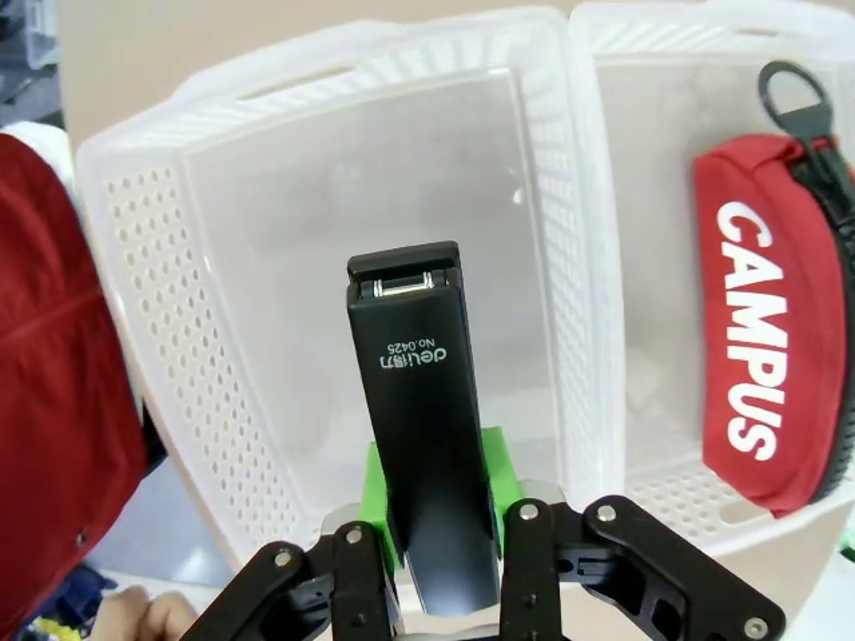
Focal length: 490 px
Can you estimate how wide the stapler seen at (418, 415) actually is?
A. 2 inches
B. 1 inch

B.

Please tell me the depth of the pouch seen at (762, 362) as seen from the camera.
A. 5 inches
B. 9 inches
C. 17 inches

B.

